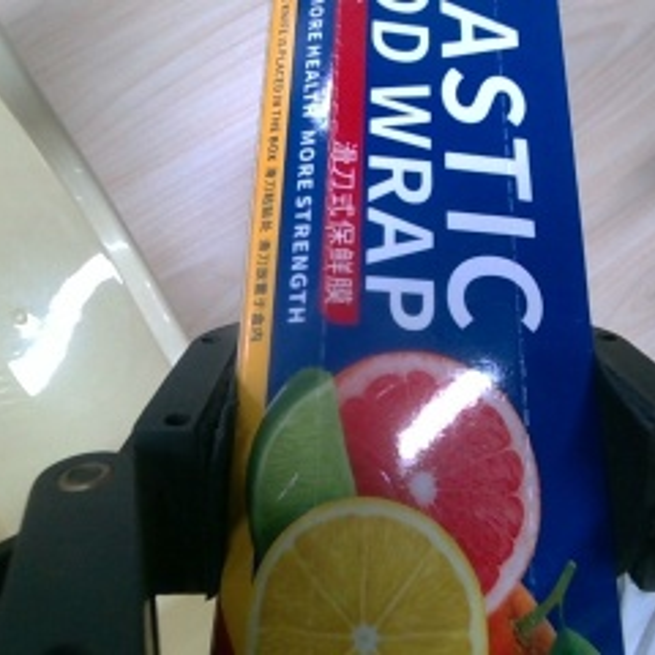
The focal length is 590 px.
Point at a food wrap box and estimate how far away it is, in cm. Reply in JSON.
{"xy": [421, 541], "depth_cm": 7.5}
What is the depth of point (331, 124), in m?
0.096
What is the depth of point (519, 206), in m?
0.095
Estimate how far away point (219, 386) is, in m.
0.082
